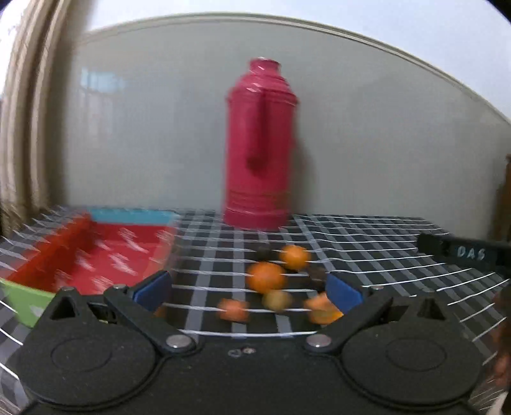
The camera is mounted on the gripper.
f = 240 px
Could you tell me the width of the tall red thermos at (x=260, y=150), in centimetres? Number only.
13.3

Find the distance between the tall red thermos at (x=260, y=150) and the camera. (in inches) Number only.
16.5

